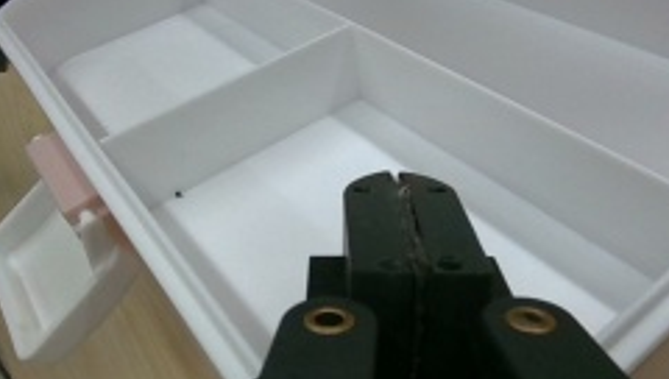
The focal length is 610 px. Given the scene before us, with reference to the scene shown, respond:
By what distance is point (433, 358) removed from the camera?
0.256 ft

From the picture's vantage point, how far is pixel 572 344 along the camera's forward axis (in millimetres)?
65

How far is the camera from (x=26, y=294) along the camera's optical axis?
142 millimetres

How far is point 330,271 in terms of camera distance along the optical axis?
9.0 cm

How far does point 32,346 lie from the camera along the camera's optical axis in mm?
121

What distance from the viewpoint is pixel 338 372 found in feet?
0.20

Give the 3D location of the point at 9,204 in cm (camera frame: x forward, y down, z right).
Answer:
(33.6, 0.8, -17.9)

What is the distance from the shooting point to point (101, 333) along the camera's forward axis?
10.15 inches

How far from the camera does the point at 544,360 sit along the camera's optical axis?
0.205ft

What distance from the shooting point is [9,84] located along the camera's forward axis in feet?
1.45

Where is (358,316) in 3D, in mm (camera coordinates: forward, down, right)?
(70, 15, 3)
